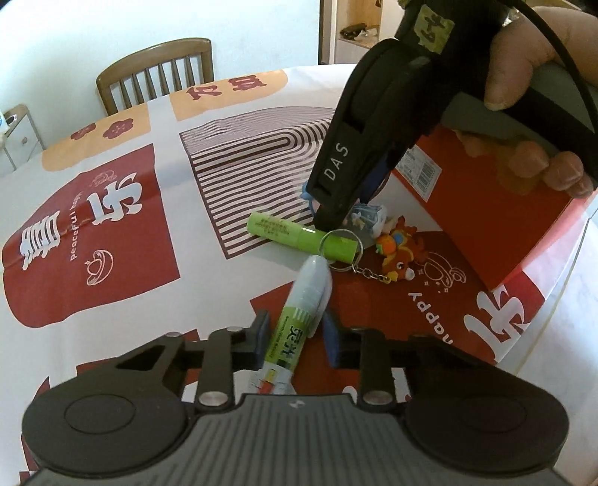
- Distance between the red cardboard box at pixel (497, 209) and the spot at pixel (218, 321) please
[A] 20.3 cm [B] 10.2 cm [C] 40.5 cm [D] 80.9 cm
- [A] 20.3 cm
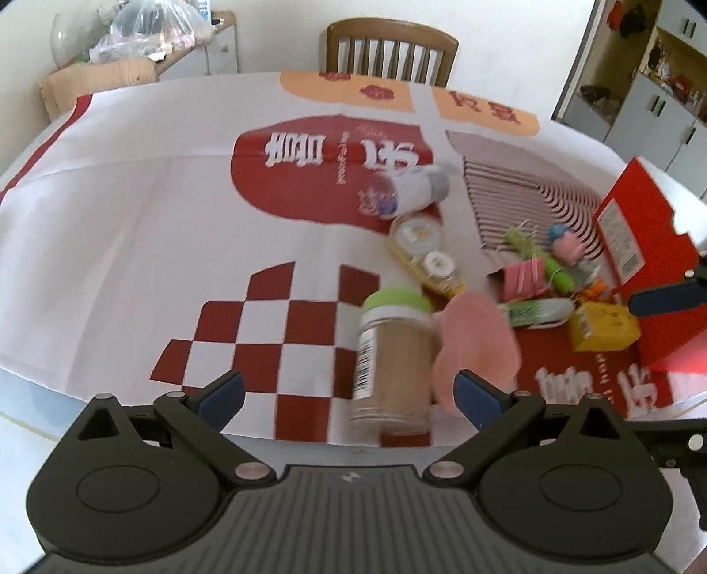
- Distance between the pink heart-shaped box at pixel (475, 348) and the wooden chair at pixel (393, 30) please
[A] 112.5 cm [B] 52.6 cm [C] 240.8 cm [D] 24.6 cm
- [A] 112.5 cm
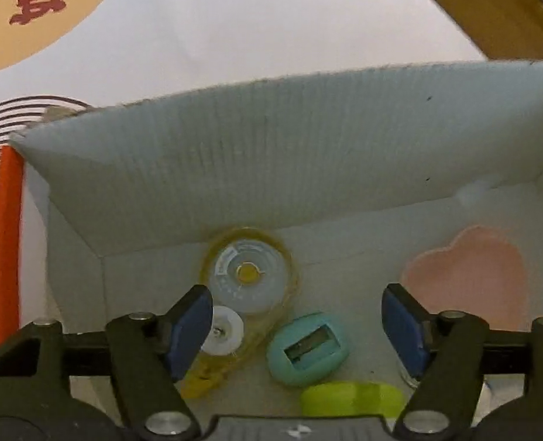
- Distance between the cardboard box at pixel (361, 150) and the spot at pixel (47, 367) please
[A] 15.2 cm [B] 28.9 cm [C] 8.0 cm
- [A] 15.2 cm
